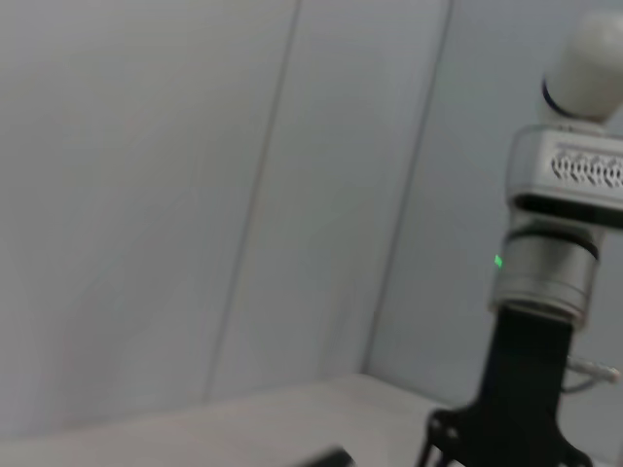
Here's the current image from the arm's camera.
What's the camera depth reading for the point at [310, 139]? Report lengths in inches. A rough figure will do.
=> Estimated at 28 in.
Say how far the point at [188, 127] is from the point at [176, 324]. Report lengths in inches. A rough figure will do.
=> 8 in or so.
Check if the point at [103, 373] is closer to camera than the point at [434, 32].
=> Yep
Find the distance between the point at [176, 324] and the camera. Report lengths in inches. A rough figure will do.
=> Approximately 24 in.
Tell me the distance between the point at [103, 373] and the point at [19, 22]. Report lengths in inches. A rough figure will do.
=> Approximately 12 in.
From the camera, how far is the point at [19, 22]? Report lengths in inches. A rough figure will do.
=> Looks like 17 in.
